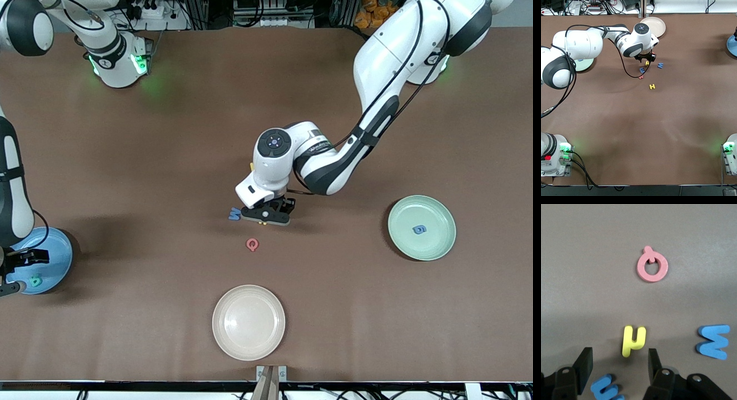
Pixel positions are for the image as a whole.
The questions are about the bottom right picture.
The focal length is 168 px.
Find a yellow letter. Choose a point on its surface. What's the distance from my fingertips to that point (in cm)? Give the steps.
Where the fingertips would meet: at (620, 361), depth ~ 16.4 cm
Yellow letter: at (632, 341), depth ~ 18.0 cm
Forward = object depth - fingertip depth = 18.0 - 16.4 = 1.6 cm
Right of the fingertips ~ 1.2 cm
Down from the fingertips ~ -1.5 cm
Distance = sqrt(forward**2 + right**2 + down**2) = sqrt(1.6**2 + 1.2**2 + (-1.5)**2) = 2.5 cm
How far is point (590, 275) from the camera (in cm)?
18.5
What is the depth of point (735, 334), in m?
0.191
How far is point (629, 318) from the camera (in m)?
0.187
